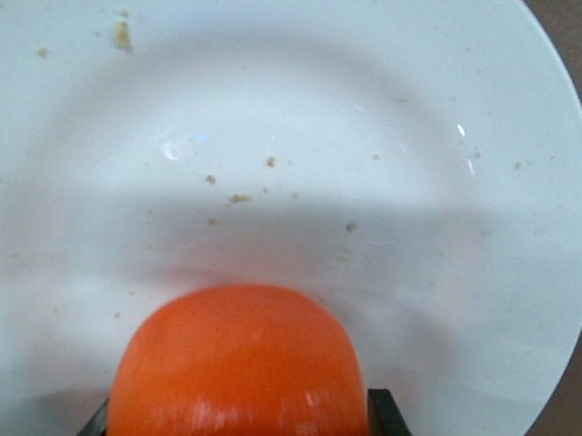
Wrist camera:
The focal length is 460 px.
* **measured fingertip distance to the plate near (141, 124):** 0.103 m
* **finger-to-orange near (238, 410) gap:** 0.051 m
